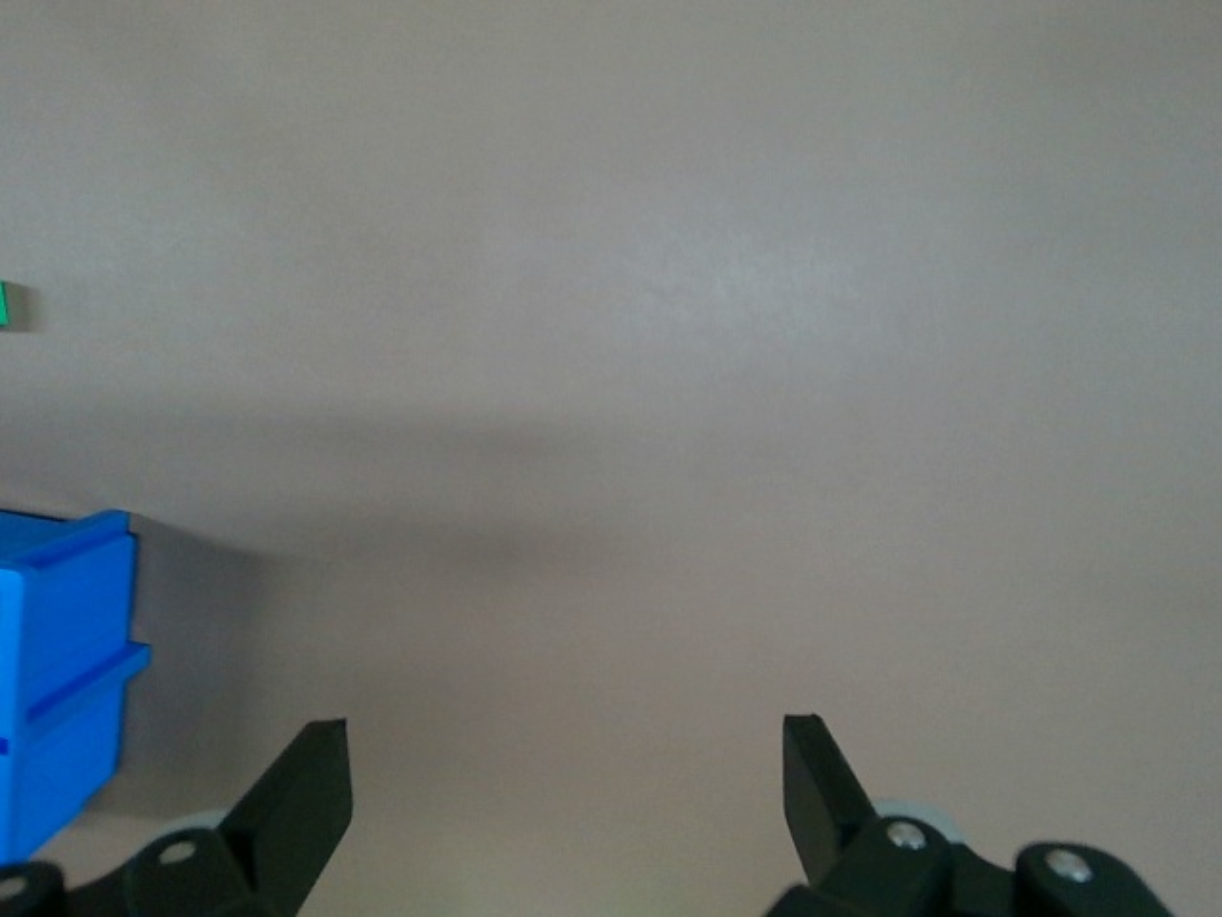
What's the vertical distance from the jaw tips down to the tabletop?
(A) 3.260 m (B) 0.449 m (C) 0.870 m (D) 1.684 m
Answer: (B)
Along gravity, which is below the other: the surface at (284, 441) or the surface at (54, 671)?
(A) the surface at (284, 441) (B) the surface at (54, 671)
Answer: (A)
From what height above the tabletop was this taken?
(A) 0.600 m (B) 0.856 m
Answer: (A)
